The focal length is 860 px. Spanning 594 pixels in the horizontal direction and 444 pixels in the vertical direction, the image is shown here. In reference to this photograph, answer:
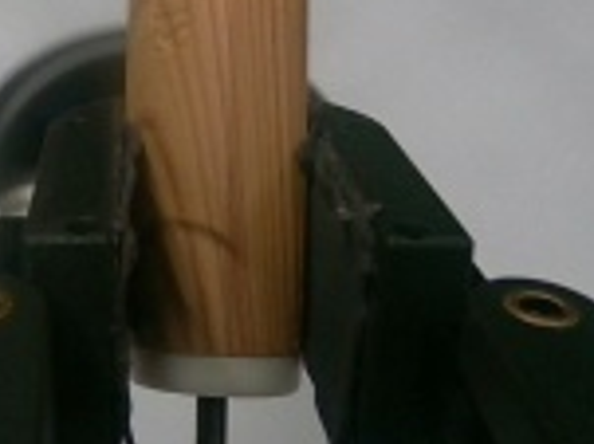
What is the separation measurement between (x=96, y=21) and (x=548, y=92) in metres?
0.192

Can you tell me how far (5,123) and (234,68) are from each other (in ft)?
0.799

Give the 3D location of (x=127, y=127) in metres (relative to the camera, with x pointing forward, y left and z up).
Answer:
(0.095, 0.019, 0.011)

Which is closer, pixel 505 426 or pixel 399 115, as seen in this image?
pixel 505 426

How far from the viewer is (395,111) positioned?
357 millimetres

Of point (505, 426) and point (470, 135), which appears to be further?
point (470, 135)

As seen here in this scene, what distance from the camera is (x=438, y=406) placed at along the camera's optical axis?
0.269ft

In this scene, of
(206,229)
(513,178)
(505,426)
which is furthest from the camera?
(513,178)

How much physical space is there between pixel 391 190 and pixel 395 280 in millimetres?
11

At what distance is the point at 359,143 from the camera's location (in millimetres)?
95

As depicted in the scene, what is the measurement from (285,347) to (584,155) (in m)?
0.290

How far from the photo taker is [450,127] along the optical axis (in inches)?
14.03

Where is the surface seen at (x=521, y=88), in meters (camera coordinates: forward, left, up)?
(0.377, -0.091, 0.057)

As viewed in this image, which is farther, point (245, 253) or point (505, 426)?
point (245, 253)

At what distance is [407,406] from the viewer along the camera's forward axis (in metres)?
0.082

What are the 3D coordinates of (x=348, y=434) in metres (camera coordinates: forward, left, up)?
(0.086, -0.004, -0.020)

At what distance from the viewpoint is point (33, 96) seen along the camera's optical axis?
32.3 cm

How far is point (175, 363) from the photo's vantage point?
9.2cm

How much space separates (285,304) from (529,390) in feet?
0.107

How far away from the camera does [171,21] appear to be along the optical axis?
9.5 cm

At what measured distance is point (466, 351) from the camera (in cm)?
7.6

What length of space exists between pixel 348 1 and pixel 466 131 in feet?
0.276

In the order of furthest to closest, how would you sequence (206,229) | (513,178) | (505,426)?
(513,178)
(206,229)
(505,426)
